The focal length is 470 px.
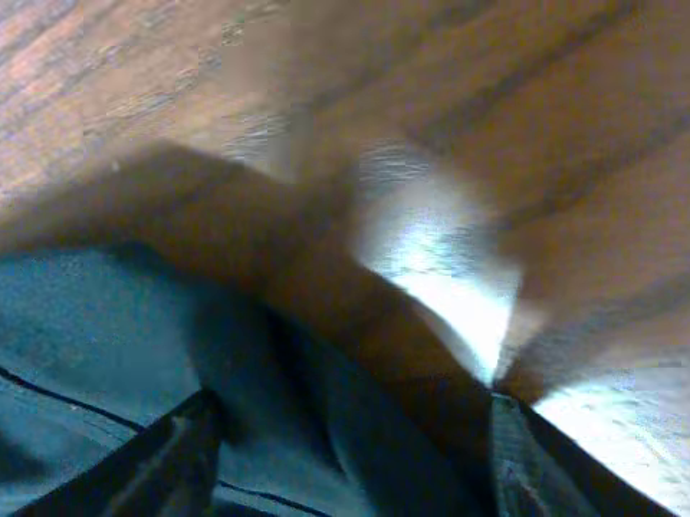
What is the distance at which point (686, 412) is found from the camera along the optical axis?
83 mm

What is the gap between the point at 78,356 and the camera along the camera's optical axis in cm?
11.1

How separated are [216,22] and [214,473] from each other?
8.4 cm

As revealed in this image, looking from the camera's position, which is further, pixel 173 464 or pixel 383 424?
pixel 383 424

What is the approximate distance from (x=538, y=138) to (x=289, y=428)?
0.071m

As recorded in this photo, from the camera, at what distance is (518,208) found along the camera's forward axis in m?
0.077

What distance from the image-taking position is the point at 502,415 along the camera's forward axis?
86 mm

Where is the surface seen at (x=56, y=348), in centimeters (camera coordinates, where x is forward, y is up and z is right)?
(11.2, -2.1, -6.9)

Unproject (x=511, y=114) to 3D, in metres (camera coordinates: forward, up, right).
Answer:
(0.071, 0.022, 0.026)

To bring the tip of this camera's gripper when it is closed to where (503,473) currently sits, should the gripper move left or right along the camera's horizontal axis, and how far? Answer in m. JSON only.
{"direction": "right", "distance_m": 0.028}

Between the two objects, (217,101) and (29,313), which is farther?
(29,313)

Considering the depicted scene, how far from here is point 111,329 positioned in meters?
0.104

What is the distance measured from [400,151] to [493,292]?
31 millimetres

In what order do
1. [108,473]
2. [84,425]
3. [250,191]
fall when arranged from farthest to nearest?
1. [84,425]
2. [250,191]
3. [108,473]

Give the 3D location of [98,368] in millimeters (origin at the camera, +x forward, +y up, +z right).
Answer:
(110, -26, -58)

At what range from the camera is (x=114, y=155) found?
9.8cm

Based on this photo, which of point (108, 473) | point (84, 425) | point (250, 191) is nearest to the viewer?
point (108, 473)

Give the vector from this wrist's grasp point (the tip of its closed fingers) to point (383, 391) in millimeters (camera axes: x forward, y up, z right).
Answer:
(5, 6, 6)

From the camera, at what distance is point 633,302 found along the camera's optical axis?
0.078m

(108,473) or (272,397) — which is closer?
(108,473)

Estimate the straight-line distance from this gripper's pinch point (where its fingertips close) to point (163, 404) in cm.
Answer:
4.5

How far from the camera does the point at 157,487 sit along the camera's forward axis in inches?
2.62

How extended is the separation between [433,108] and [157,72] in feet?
0.169

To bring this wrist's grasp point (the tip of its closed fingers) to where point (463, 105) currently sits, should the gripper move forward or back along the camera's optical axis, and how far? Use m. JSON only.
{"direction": "back", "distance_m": 0.022}

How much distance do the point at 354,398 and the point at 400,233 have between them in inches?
1.36

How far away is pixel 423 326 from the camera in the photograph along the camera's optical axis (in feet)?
0.304
